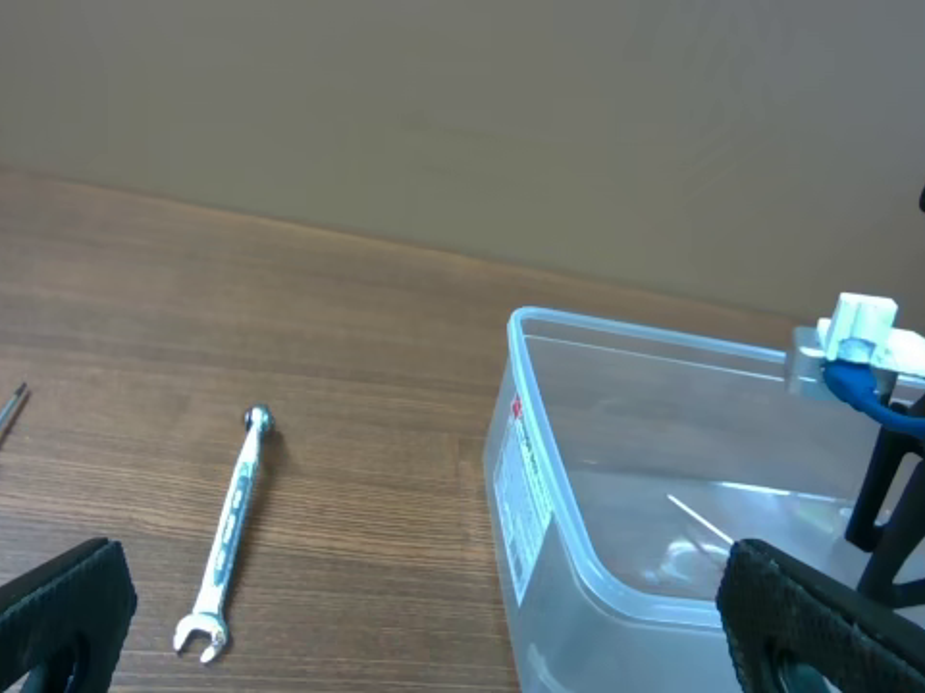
Say how far the tool tip is from the white label. (in centimetres) Reply in plain English. -> Straight-line range from the fingertips to the white label: 17.0 cm.
Say how far the tool tip is from the wrench. (in centimetres) Reply in plain English. -> Straight-line range from the fingertips to the wrench: 19.1 cm.
Say how far the tool tip is from the container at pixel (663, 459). (in centimetres) Reply in plain English. -> Straight-line range from the fingertips to the container: 32.6 cm.
